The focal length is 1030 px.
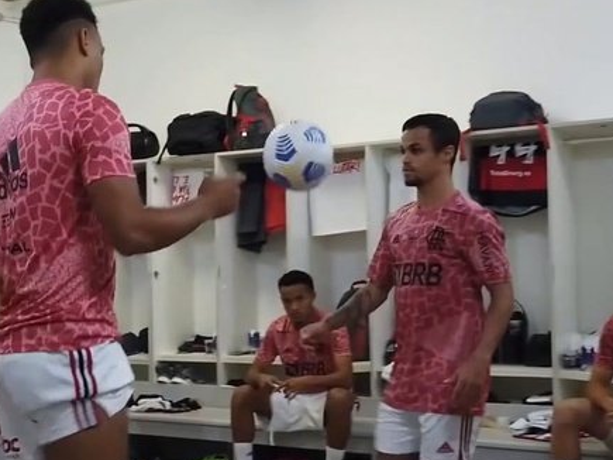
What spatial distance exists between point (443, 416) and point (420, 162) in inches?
30.8

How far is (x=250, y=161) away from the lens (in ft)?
20.4

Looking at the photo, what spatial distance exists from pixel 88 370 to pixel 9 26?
6.14m

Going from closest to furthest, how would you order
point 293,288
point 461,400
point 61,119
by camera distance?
point 61,119
point 461,400
point 293,288

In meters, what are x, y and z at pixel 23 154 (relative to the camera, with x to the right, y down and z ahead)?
(-0.51, -0.14, 1.82)

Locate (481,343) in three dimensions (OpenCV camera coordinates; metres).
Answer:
(0.51, 0.34, 3.13)

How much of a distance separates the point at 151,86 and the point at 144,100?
11 centimetres

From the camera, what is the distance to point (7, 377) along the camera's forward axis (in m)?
1.75

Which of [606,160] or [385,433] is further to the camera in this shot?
[606,160]

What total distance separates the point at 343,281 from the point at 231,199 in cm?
435

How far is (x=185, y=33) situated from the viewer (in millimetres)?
6816

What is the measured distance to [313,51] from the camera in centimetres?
639

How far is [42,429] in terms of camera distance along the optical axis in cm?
175

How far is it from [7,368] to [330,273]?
4.52 m

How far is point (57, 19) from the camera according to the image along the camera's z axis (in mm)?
1972

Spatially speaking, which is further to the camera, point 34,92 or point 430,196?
point 430,196

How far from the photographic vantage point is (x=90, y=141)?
179cm

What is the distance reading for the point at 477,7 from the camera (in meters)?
5.94

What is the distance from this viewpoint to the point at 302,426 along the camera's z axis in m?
5.33

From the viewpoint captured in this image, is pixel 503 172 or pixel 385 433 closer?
pixel 385 433

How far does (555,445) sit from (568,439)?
0.06 meters

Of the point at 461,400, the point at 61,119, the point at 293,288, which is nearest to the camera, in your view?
the point at 61,119

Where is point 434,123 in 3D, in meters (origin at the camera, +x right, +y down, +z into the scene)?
(0.39, -0.33, 3.27)
